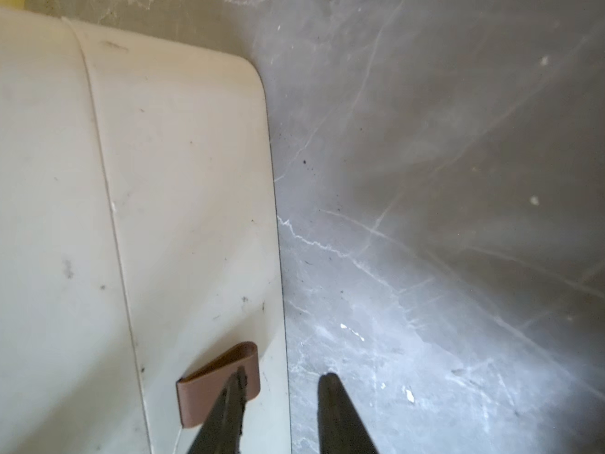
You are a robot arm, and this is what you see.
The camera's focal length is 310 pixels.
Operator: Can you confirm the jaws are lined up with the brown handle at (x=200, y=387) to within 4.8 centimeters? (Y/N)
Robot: Y
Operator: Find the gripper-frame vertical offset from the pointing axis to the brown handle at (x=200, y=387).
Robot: 2.1 centimeters down
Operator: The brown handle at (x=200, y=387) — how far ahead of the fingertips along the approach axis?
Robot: 1.6 centimeters
